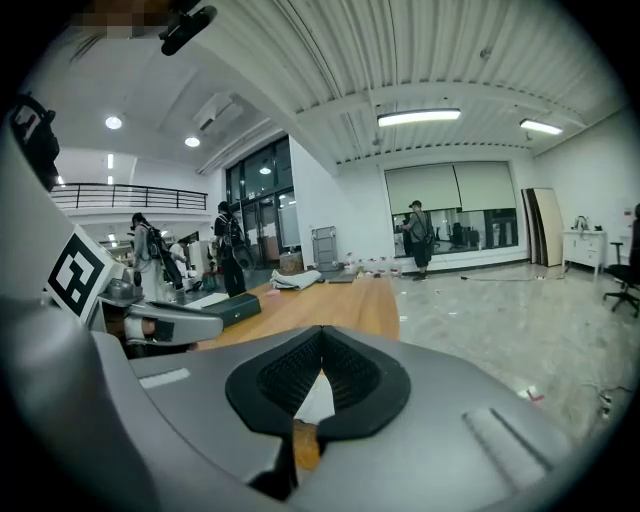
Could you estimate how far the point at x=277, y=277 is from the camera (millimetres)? Relative to the camera, the point at x=277, y=277 sits at a depth of 1006mm.
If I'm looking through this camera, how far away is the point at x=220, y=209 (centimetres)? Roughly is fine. Along the camera's viewing axis, the point at x=220, y=209 is 212cm out.
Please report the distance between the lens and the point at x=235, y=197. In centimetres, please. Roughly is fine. The point at x=235, y=197 has a depth from the camera of 523cm.
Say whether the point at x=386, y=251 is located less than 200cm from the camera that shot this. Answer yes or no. No
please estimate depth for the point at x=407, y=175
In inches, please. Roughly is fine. The point at x=407, y=175 has a depth from the camera of 116in.
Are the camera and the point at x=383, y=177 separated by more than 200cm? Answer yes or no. Yes
